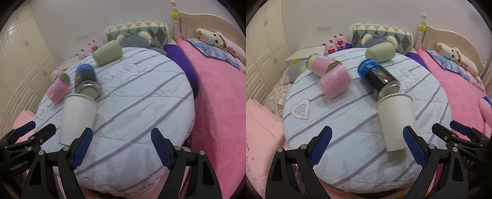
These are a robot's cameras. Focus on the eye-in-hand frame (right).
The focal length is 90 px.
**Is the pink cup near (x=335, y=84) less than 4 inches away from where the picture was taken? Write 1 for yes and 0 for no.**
0

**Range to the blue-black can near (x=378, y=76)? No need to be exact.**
around 0.20 meters

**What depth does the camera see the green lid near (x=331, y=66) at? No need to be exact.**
around 0.22 meters

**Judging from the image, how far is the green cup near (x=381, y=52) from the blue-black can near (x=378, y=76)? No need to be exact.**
around 0.16 meters

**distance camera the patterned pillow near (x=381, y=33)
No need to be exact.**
around 0.82 meters

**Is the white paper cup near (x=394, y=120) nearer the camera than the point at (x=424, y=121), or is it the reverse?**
the white paper cup near (x=394, y=120)

